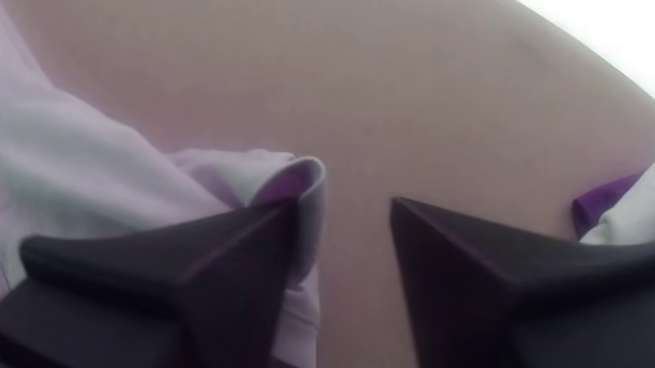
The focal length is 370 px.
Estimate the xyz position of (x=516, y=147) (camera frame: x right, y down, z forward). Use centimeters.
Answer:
(10.4, -1.7, 18.5)

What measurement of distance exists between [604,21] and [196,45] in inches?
16.26

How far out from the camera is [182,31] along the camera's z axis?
180 millimetres

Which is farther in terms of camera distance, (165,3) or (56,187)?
(165,3)

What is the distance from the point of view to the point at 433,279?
0.251ft

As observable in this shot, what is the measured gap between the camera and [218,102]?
0.571ft

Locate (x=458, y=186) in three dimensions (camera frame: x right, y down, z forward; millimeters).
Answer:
(65, 3, 177)

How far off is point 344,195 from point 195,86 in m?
0.092

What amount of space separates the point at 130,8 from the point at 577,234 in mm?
295

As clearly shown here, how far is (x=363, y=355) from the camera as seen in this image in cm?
15.7

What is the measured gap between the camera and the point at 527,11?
0.208 metres

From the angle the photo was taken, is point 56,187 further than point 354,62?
No

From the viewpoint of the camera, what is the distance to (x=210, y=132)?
0.171 m

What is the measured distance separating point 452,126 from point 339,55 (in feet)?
0.232

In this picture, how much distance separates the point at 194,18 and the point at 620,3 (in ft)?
1.401

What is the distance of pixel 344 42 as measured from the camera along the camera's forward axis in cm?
18.7

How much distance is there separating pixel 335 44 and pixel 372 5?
3.7 centimetres

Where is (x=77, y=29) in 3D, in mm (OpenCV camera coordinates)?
(-157, -85, 173)

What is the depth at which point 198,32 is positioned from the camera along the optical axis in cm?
18.0

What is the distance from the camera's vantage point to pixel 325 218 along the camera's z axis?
0.168m
